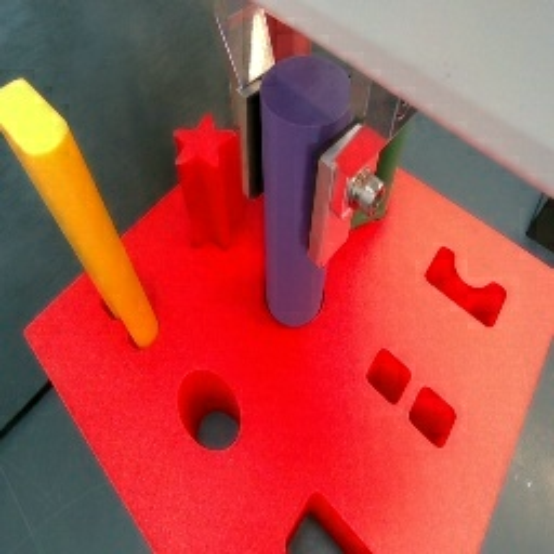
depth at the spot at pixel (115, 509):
7.7 inches
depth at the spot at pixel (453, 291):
8.3 inches
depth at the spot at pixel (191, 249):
8.4 inches
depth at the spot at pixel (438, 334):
7.3 inches
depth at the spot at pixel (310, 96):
4.8 inches
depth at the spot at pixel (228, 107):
11.5 inches
